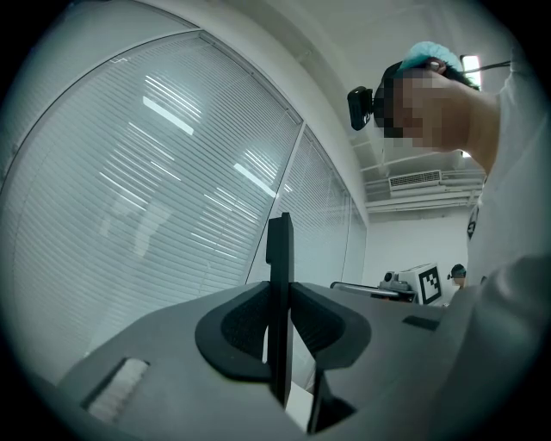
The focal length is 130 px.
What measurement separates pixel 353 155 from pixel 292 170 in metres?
1.756

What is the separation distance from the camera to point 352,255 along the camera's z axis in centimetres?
140.7

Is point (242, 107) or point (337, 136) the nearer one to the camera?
point (242, 107)

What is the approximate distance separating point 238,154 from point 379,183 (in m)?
2.613

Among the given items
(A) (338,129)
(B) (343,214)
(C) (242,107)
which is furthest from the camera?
(A) (338,129)

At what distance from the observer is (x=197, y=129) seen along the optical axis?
1.344 feet

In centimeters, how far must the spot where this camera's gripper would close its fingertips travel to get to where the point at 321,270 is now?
92.6

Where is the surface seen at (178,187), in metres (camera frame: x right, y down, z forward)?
(-0.329, -0.112, 0.374)

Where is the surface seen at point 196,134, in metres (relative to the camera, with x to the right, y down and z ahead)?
(-0.310, -0.335, 0.409)

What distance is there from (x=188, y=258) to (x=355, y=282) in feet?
6.372

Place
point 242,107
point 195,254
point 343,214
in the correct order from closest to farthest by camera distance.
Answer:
1. point 195,254
2. point 242,107
3. point 343,214

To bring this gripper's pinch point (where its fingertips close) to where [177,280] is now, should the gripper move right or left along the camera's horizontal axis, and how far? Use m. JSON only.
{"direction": "left", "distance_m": 0.336}

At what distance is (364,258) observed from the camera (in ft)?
6.230

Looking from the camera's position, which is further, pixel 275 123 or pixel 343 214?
pixel 343 214

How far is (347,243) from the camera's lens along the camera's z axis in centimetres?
128.8

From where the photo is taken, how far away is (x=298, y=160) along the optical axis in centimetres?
83.7

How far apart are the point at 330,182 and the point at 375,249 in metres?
1.697

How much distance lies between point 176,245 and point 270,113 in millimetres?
890

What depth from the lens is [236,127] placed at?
1.751ft

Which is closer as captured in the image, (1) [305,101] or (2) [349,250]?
(1) [305,101]

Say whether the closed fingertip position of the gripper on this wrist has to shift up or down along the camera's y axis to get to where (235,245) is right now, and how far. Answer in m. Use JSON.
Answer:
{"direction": "down", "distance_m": 0.048}

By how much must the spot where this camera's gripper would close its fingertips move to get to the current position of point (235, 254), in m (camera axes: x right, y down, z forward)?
(-0.173, 0.087, 0.398)

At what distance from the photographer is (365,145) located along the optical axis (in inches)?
68.29

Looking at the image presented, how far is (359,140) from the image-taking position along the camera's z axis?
176.7cm

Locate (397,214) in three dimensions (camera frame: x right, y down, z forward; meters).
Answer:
(2.335, -0.119, 1.962)

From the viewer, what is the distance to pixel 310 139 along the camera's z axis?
98.0cm

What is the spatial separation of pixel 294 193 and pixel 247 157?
1.145ft
